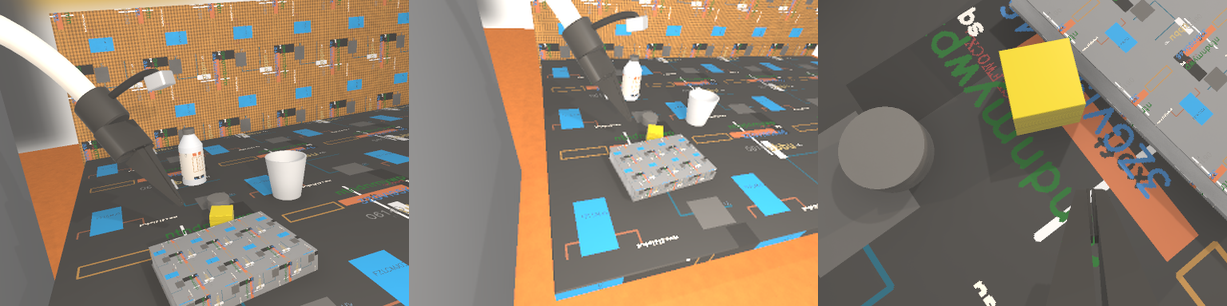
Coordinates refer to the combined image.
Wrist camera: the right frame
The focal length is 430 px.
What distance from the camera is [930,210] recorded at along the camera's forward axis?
255mm

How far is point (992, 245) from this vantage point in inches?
9.85

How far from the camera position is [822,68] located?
274mm

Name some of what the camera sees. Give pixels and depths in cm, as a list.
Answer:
- cylinder (886, 150): 23.9 cm
- cube (1042, 85): 22.5 cm
- book (1205, 42): 23.4 cm

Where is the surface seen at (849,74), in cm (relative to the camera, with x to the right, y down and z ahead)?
(-10.6, -4.9, 27.2)

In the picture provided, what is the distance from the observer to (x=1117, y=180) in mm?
253

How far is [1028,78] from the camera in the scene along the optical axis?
22.6 centimetres

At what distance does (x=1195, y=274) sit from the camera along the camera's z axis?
0.794 feet

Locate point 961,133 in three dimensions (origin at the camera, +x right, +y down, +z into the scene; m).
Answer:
(-0.037, -0.012, 0.263)

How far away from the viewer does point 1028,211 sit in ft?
0.829

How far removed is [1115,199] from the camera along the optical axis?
252mm
